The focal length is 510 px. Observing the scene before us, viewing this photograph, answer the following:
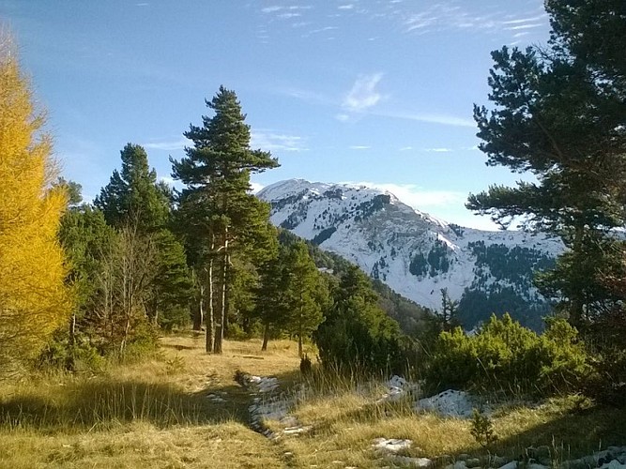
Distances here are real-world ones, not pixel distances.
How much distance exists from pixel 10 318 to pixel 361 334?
6.60 metres

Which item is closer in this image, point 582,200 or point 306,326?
point 582,200

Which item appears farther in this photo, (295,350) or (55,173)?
(295,350)

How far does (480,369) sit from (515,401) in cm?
102

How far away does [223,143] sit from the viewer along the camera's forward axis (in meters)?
21.2

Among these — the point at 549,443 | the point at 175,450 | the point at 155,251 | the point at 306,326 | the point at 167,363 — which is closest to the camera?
the point at 549,443

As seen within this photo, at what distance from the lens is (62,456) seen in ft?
18.8

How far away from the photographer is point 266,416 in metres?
8.37

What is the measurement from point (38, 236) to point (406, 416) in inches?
275

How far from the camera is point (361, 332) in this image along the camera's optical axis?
424 inches

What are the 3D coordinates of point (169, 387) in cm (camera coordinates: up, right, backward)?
(-329, -308, -1096)

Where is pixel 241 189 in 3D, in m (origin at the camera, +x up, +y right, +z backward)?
(1.85, -2.95, -21.14)

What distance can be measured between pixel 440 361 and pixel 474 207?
745 cm

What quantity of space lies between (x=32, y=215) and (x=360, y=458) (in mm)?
6913

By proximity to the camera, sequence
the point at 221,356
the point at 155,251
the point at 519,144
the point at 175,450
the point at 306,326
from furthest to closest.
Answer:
1. the point at 306,326
2. the point at 155,251
3. the point at 221,356
4. the point at 519,144
5. the point at 175,450

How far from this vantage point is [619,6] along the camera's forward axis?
784 centimetres

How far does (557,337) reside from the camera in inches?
328

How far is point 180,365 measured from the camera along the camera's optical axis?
13.8 m

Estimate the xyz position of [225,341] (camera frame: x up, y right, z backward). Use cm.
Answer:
(-626, -508, -2973)

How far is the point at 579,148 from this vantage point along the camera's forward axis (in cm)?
875

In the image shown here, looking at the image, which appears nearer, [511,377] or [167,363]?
[511,377]

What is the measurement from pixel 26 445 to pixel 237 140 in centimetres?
1652

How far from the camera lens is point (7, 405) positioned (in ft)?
28.1
